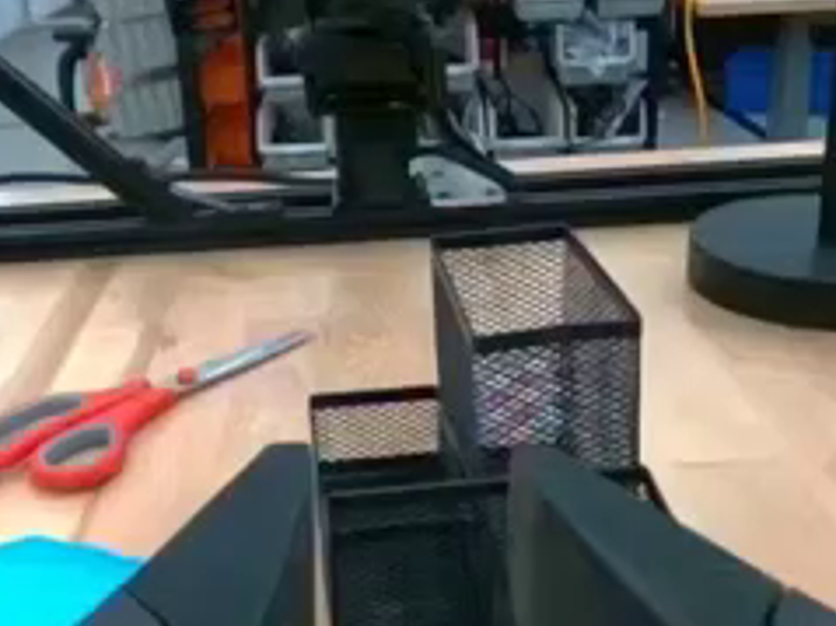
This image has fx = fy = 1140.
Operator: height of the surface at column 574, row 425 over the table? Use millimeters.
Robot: 70
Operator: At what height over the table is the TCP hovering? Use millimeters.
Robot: 188
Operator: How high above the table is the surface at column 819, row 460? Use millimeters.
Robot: 0
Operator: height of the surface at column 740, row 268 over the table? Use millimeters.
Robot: 21
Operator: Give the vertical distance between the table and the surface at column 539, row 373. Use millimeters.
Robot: 89
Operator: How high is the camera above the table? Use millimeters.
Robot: 247
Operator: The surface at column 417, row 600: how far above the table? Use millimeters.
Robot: 17
